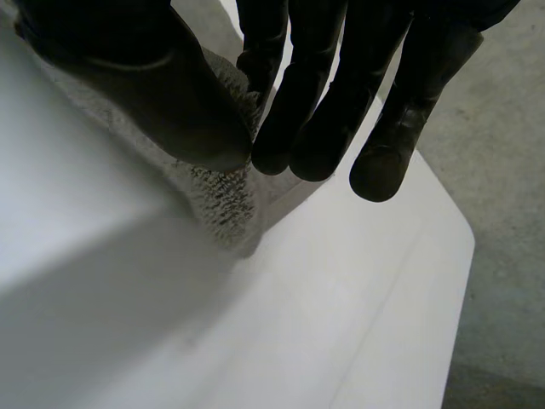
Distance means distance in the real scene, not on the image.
What is the direct line distance between the spot at pixel (494, 331) and the spot at pixel (466, 115)? No need to be exact.
=> 504 mm
Need the farther of the spot at pixel (466, 115) and the spot at pixel (348, 319) from the camera.
=> the spot at pixel (466, 115)
I'd like the distance from the camera to the spot at pixel (452, 200). No need to be exact.
=> 714 mm
Distance of the spot at pixel (461, 329) from camera < 1000 mm?
=> yes
